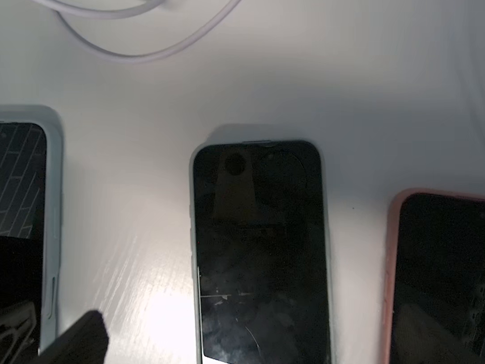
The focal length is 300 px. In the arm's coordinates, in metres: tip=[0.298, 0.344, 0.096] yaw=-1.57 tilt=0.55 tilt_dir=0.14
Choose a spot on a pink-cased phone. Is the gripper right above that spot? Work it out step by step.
Pink-cased phone: at (461, 296)
Going straight down, the gripper lands at: (254, 253)
Offset right in the image ≈ 0.110 m
Offset up in the image ≈ -0.018 m
Image right, in the arm's axes = (cos(yaw), sin(yaw)) = (cos(-1.57), sin(-1.57)) = (0.001, -1.000)
Image up, in the arm's axes = (-sin(yaw), cos(yaw)) = (1.000, 0.001)
Move = offset right · image right + offset up · image up = 0.110 · (0.001, -1.000) + (-0.018) · (1.000, 0.001) = (-0.018, -0.110) m
New position = tip + move = (0.298, 0.344) + (-0.018, -0.110) = (0.280, 0.234) m
Length of the move = √((-0.018)² + (-0.110)²) = 0.111 m
Lined up (within 0.02 m)? 0.111 ≥ 0.02, so no
